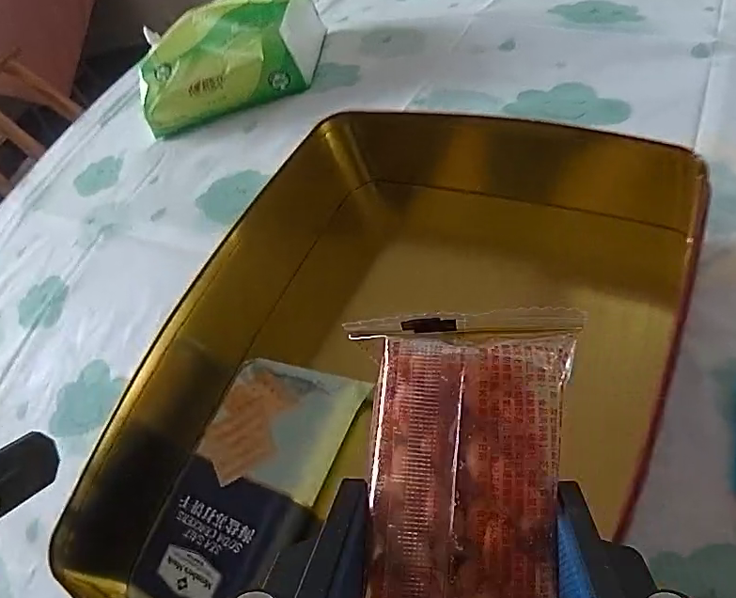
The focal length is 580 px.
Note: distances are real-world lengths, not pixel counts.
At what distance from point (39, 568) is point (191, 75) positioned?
0.335m

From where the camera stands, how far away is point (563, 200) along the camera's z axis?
245 mm

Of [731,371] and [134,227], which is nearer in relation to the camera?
[731,371]

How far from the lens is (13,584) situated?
0.236 metres

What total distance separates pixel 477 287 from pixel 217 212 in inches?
6.96

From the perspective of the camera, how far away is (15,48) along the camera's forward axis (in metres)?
1.037

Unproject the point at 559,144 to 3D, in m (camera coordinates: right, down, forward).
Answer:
(0.075, -0.064, 0.219)

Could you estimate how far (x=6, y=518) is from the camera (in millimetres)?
263

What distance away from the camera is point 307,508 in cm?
19.4

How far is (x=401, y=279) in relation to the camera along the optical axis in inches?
10.21

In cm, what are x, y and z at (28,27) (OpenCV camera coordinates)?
(-127.4, -99.7, 168.9)

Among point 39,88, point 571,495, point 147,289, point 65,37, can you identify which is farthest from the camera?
point 65,37

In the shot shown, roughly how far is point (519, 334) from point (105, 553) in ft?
0.579

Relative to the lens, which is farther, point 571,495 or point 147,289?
point 147,289

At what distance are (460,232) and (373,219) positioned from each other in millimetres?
47

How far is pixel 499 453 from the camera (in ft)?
0.359

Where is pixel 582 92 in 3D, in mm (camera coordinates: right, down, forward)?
(119, -121, 302)

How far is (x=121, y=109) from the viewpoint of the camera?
51.6cm

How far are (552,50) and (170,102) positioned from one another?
0.274m

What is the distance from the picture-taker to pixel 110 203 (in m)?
0.404

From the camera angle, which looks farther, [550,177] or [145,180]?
[145,180]

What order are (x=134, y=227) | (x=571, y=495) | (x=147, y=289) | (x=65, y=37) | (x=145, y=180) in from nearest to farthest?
(x=571, y=495)
(x=147, y=289)
(x=134, y=227)
(x=145, y=180)
(x=65, y=37)

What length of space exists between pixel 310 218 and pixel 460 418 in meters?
0.178
